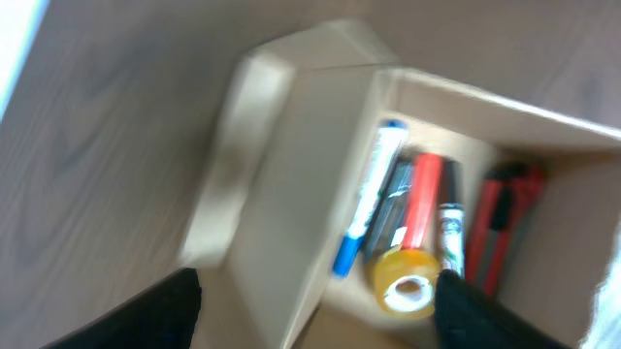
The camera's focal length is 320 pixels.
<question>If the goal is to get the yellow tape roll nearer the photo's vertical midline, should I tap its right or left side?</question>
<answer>right</answer>
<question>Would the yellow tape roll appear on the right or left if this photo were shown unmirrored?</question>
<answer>right</answer>
